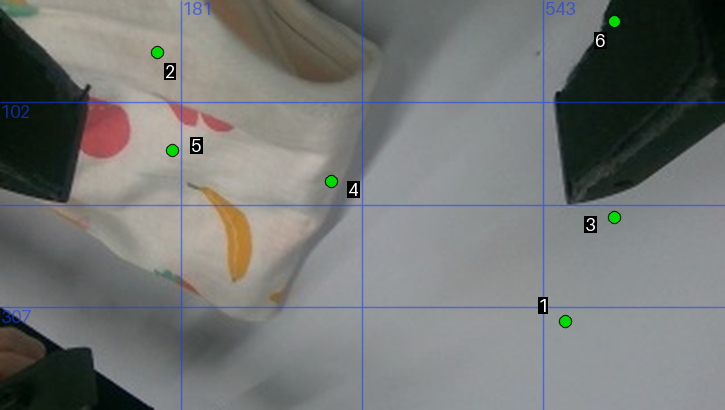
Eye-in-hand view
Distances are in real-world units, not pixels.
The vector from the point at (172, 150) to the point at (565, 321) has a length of 154 mm.
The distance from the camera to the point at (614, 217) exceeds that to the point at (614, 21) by 75 mm.
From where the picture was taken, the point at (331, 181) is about 154 mm away.
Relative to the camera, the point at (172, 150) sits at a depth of 172 mm.
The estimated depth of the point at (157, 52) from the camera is 132 mm.
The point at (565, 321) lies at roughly 175 mm from the camera.
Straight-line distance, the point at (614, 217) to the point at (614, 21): 90 mm.
